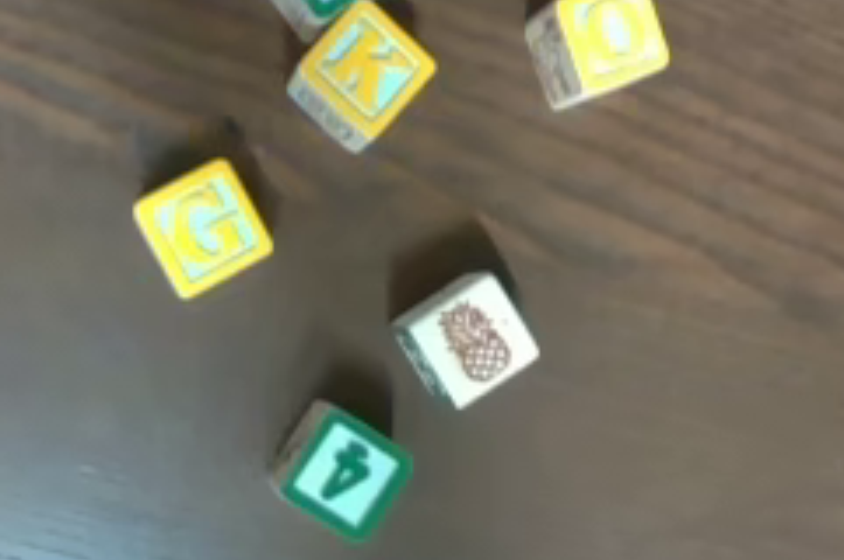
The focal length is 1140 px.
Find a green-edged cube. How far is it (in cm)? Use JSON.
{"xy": [337, 470], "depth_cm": 32.7}
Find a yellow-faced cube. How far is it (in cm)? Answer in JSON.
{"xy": [204, 232], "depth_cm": 31.7}
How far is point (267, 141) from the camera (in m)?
0.35
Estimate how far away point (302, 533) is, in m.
0.35
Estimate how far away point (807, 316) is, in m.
0.39
